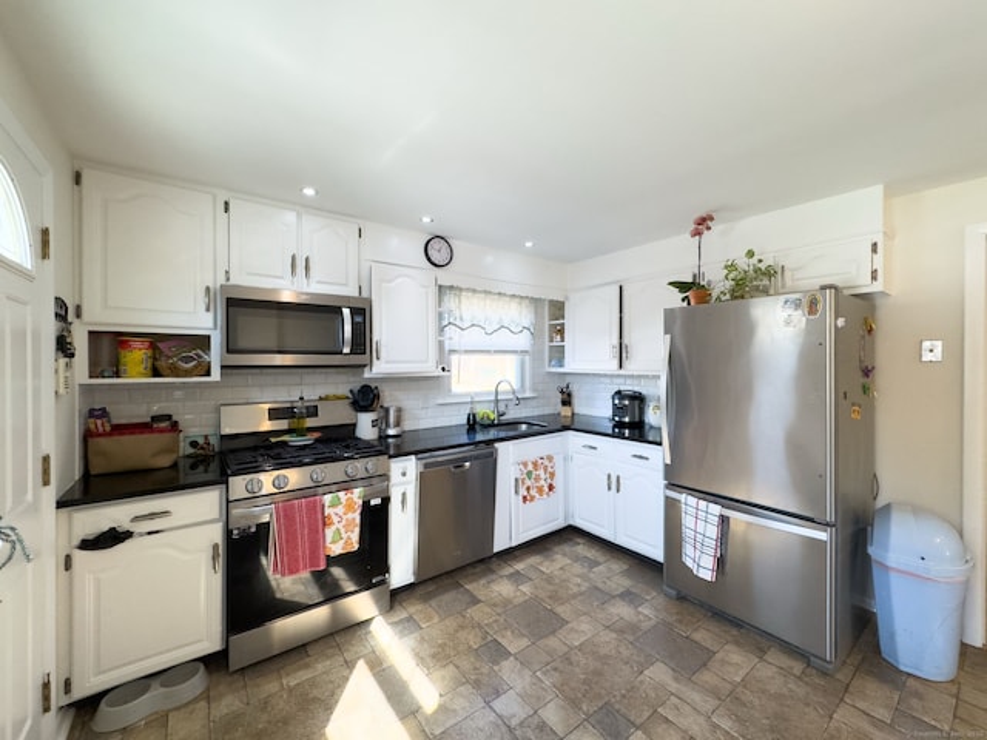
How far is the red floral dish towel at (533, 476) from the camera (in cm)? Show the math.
Opposite edges: (536, 456), (535, 501)
Actual span ≈ 34.3 cm
Apparent span = √((536 − 535)² + (501 − 456)²) = 45 px
Focal length ≈ 410 px
Distance from the camera = focal length × actual span ÷ apparent span = 410 × 34.3 ÷ 45 = 312.5 cm
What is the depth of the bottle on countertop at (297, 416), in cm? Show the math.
Opposite edges: (299, 397), (298, 436)
Actual span ≈ 25.1 cm
Apparent span = √((299 − 298)² + (436 − 397)²) = 39 px
Distance from the camera = focal length × actual span ÷ apparent span = 410 × 25.1 ÷ 39 = 263.9 cm
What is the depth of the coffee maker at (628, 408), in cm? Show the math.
Opposite edges: (628, 389), (628, 427)
Actual span ≈ 31.1 cm
Apparent span = 427 − 389 = 38 px
Distance from the camera = focal length × actual span ÷ apparent span = 410 × 31.1 ÷ 38 = 335.6 cm
